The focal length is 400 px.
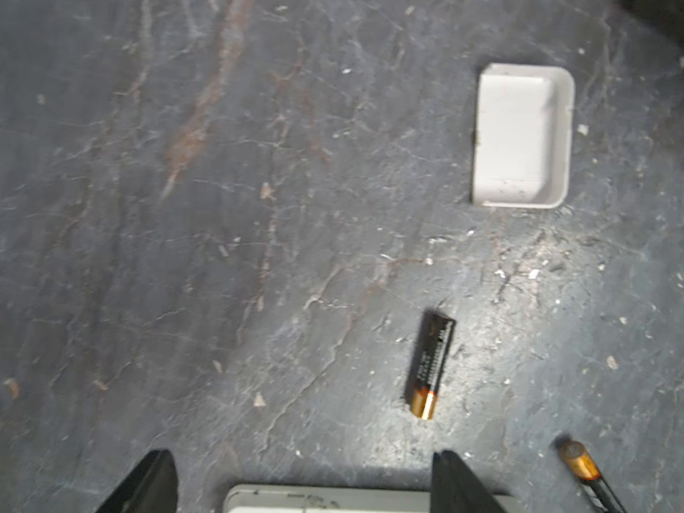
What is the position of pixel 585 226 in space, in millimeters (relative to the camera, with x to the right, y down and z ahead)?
(109, -13, 194)

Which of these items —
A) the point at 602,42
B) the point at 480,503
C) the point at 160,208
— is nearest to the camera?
the point at 480,503

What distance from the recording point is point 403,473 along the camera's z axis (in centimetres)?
19.1

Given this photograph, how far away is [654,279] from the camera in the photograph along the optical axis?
20.0cm

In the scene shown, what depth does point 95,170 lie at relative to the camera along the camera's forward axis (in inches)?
6.39

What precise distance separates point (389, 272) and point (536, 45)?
0.114m

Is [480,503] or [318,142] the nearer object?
[480,503]

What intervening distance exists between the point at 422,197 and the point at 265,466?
136 millimetres

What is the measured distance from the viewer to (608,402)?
0.661ft

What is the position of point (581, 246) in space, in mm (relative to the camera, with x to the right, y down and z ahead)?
(108, -4, 195)

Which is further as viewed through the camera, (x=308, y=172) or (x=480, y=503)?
(x=308, y=172)

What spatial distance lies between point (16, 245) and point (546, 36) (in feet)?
0.822

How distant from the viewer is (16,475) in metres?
0.166

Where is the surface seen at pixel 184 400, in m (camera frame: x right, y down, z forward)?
(-0.072, 0.061, 0.174)

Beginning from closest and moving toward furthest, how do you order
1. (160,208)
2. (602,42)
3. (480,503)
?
1. (480,503)
2. (160,208)
3. (602,42)

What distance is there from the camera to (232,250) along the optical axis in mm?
173

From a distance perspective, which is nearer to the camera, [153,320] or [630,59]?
[153,320]

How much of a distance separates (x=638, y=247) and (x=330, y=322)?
14.5 centimetres

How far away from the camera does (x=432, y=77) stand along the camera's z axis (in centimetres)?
18.0

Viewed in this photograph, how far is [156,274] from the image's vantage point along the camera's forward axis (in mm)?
169

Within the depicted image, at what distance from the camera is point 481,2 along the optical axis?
0.181 meters

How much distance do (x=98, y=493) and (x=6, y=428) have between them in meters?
0.050
